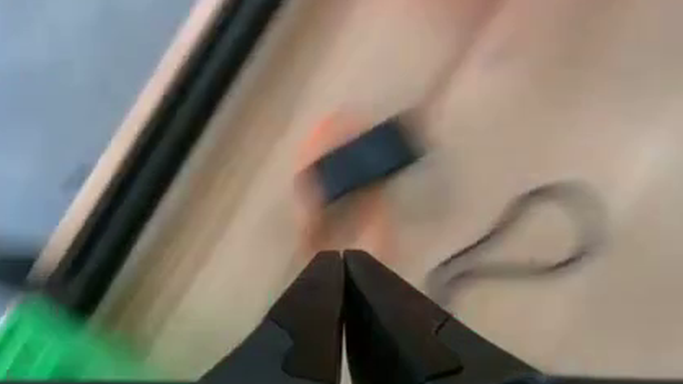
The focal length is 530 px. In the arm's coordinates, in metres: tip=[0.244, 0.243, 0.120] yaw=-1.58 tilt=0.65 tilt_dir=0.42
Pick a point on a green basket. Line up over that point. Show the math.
Green basket: pixel (41, 348)
Going straight down, the gripper lands at: (412, 295)
Error right in the image ~ -0.141 m
Error up in the image ~ -0.021 m
Image right, in the arm's axes = (cos(yaw), sin(yaw)) = (cos(-1.58), sin(-1.58)) = (-0.009, -1.000)
Image up, in the arm's axes = (-sin(yaw), cos(yaw)) = (1.000, -0.009)
Move = error right * image right + error up * image up = -0.141 * (-0.009, -1.000) + (-0.021) * (1.000, -0.009) = (-0.020, 0.141) m
Target = tip + move = (0.244, 0.243) + (-0.020, 0.141) = (0.224, 0.384) m
Length of the move = sqrt((-0.020)**2 + 0.141**2) = 0.142 m
Lined up already (within 0.02 m)? 0.142 >= 0.02, so no
